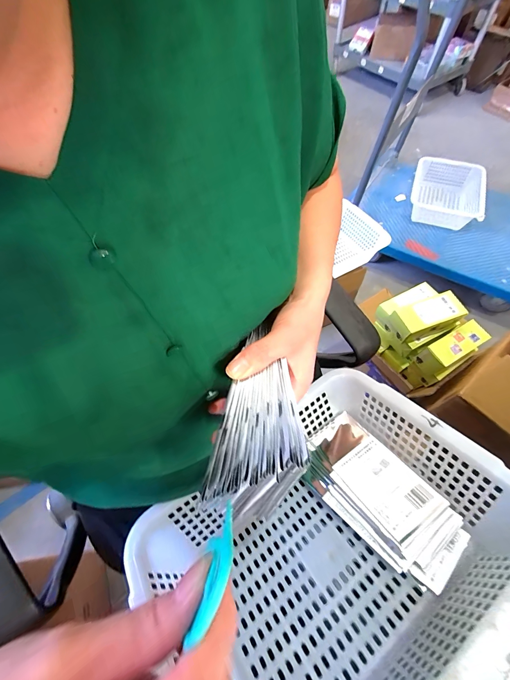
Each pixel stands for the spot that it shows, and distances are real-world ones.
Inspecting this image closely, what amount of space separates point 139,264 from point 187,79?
98mm

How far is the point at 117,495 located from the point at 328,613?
0.26m

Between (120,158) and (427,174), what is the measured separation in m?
1.79

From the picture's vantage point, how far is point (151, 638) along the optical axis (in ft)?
0.38

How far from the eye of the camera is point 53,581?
15.09 inches

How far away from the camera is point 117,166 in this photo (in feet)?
0.48

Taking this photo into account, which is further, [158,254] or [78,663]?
[158,254]

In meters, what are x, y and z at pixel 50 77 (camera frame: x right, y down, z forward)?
(-0.079, -0.101, 0.116)

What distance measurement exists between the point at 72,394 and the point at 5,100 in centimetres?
14.3

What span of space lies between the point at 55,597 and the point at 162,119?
1.612 feet

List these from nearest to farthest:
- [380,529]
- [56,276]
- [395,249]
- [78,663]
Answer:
[78,663], [56,276], [380,529], [395,249]

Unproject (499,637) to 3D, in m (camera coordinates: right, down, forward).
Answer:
(0.175, 0.212, 0.215)

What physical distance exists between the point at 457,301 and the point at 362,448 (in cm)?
56.7

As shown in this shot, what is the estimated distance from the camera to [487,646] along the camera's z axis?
214mm

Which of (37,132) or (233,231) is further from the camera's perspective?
(233,231)

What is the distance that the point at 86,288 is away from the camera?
0.16 metres

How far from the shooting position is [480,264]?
1235 millimetres

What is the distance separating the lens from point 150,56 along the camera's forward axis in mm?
139

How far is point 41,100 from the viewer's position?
0.387ft

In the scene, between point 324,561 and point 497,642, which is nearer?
point 497,642

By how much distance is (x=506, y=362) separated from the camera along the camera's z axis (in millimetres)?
671

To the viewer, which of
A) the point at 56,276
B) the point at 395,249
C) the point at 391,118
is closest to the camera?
the point at 56,276

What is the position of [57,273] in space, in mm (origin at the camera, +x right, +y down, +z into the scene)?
(-99, -33, 151)
